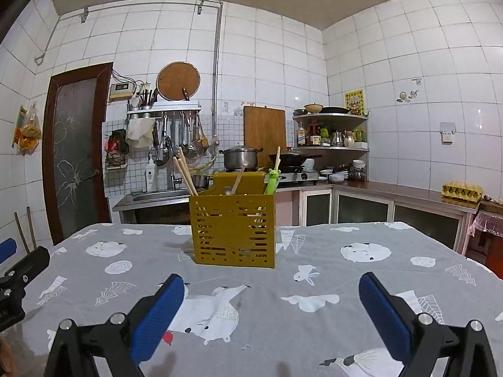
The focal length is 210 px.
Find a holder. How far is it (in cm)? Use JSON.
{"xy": [233, 228], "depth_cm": 36.7}
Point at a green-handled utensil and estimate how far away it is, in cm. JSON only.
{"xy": [272, 181], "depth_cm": 40.6}
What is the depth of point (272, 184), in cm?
40.6
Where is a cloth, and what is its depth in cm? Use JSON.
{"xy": [338, 330], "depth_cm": 21.0}
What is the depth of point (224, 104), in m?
1.658
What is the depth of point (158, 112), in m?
1.337
